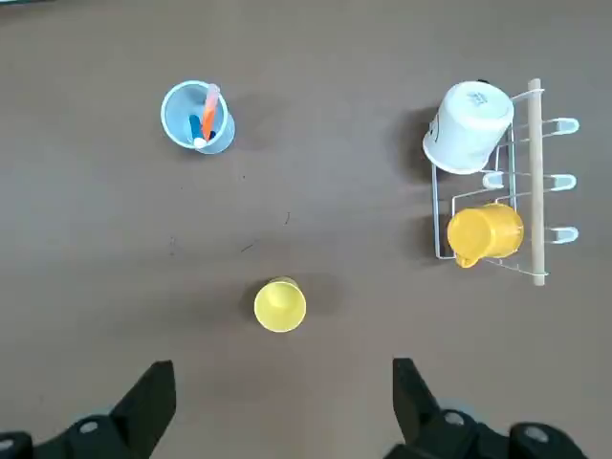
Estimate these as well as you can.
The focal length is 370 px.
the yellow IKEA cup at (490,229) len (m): 0.099
